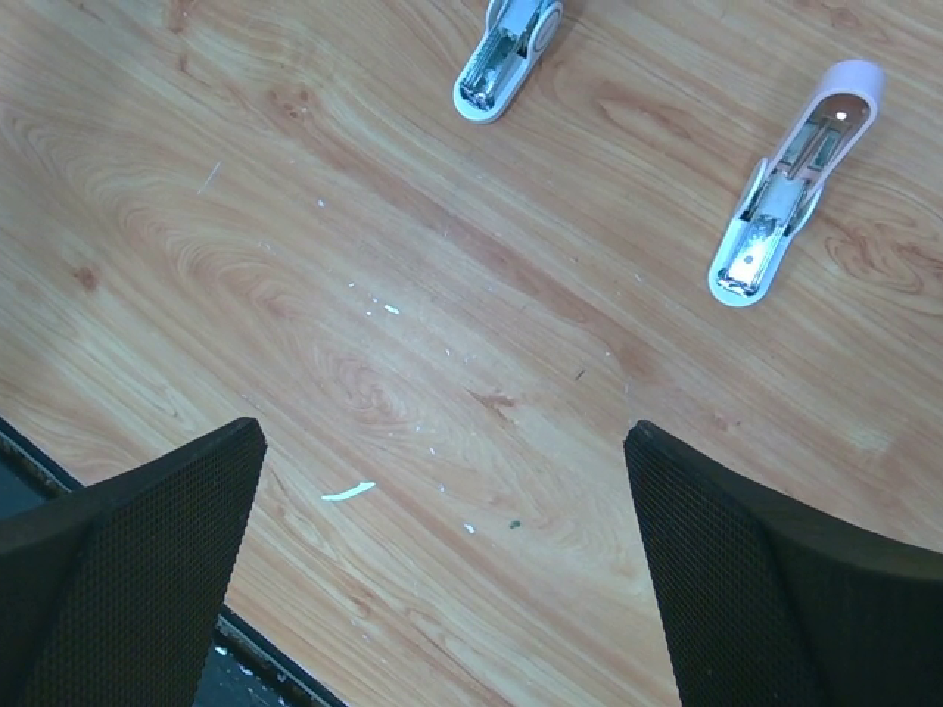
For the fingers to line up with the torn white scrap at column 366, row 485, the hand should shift 5.1 centimeters left.
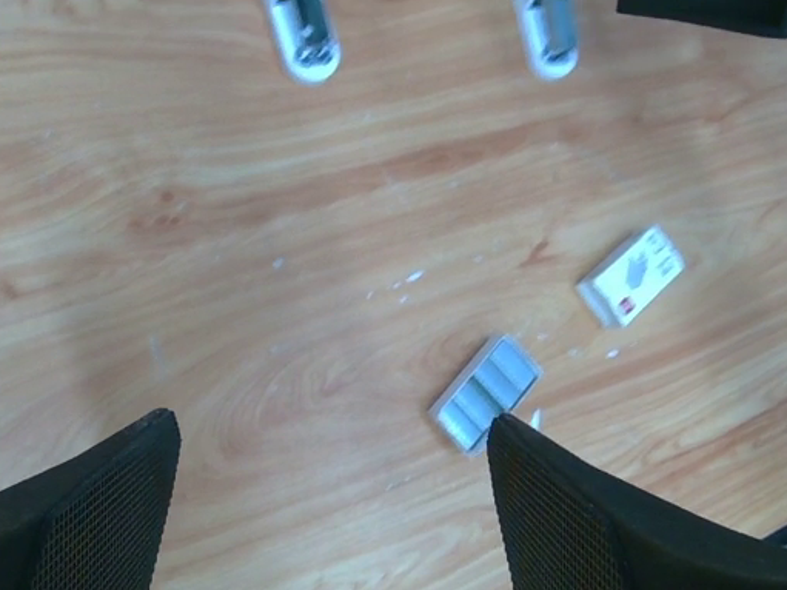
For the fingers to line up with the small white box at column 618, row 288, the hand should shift 14.9 centimeters right.
